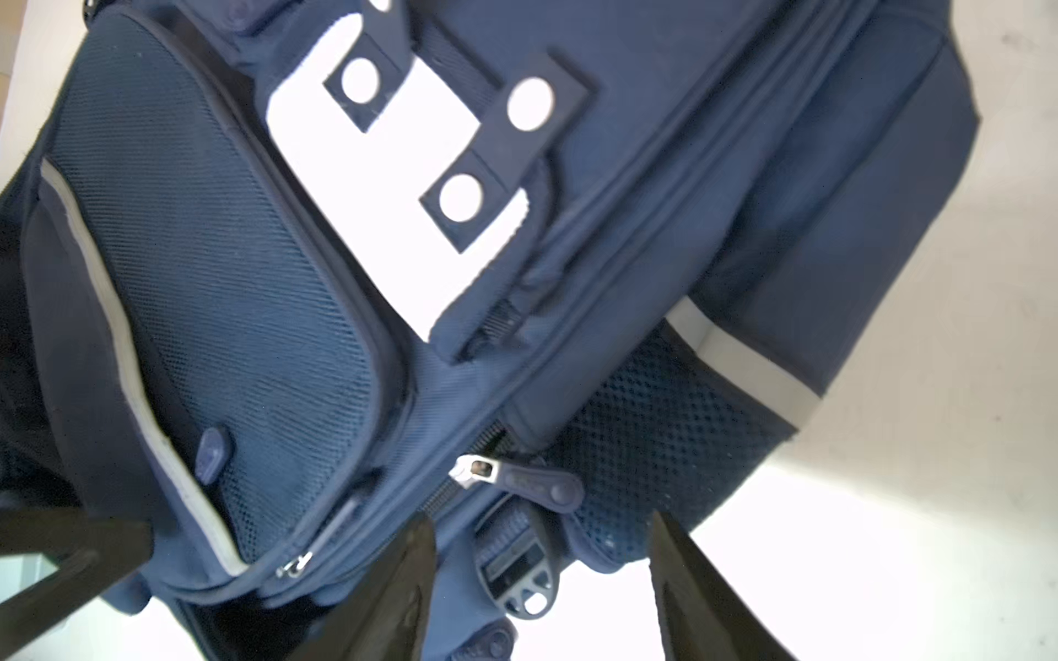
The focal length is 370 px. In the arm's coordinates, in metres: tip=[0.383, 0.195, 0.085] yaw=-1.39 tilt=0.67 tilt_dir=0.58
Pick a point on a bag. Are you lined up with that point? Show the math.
Bag: at (519, 246)
Going straight down, the gripper lands at: (556, 502)
Gap right in the image ≈ -0.003 m
Gap up in the image ≈ 0.070 m
Image right, in the arm's axes = (cos(yaw), sin(yaw)) = (cos(-1.39), sin(-1.39)) = (0.180, -0.984)
Image up, in the arm's axes = (-sin(yaw), cos(yaw)) = (0.984, 0.180)
Move = gap right × image right + gap up × image up = -0.003 × (0.180, -0.984) + 0.070 × (0.984, 0.180) = (0.068, 0.016) m
Goal = tip + move = (0.383, 0.195) + (0.068, 0.016) = (0.451, 0.211) m
Length of the move = √(0.068² + 0.016²) = 0.070 m
Lined up (within 0.02 m)? 0.070 ≥ 0.02, so no
